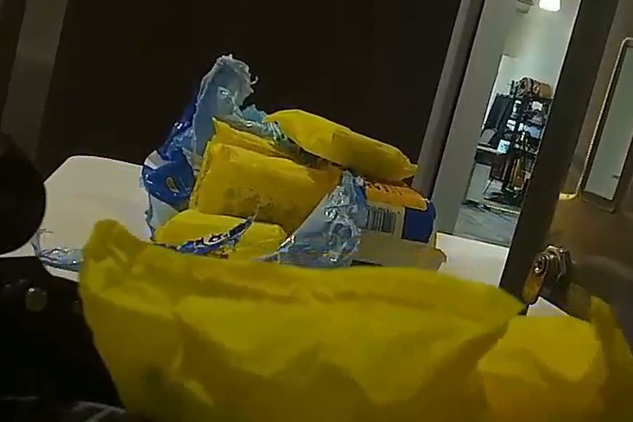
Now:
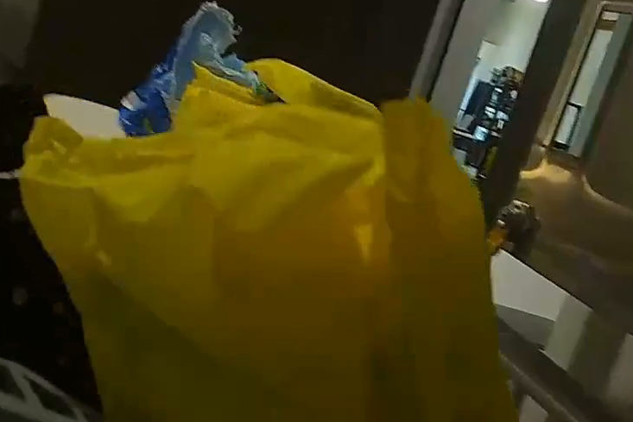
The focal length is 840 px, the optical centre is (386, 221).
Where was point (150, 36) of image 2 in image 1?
[169, 92]
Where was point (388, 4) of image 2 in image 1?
[401, 33]
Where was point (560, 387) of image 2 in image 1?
out of view
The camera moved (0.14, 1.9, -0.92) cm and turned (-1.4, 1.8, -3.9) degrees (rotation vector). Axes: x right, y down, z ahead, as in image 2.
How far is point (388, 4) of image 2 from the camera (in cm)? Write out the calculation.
In image 1: (401, 33)
Lens distortion: small
Without the rotation = (401, 33) rotated by (1.4, -1.8, 3.9) degrees = (388, 12)
Parallax in y = 12 - 4 = 8 px, too small to triangulate
Depth by eye ≈ 178.8 cm
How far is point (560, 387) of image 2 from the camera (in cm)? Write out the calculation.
In image 1: out of view, so can't triangulate
Depth by eye ≈ 42.3 cm
